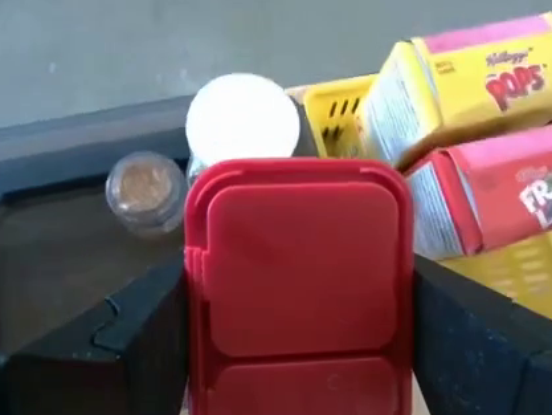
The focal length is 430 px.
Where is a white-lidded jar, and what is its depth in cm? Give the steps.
Pixel: (242, 119)
Edge pixels: (187, 133), (296, 106)
Apparent size = sqrt((296 - 187)**2 + (133 - 106)**2) = 112 px
Actual size ~ 4.4 cm
Distance = focal length * actual size / apparent size = 430 * 4.4 / 112 = 16.9 cm
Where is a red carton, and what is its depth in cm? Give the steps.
Pixel: (531, 180)
Edge pixels: (509, 134), (533, 234)
Apparent size = sqrt((533 - 509)**2 + (234 - 134)**2) = 103 px
Actual size ~ 3.7 cm
Distance = focal length * actual size / apparent size = 430 * 3.7 / 103 = 15.4 cm
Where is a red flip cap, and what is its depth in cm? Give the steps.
Pixel: (298, 223)
Edge pixels: (189, 291), (411, 291)
Apparent size = 411 - 189 = 222 px
Actual size ~ 4.6 cm
Distance = focal length * actual size / apparent size = 430 * 4.6 / 222 = 8.9 cm
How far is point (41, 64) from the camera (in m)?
1.194
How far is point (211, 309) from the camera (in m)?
0.083
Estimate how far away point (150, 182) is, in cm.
20.7
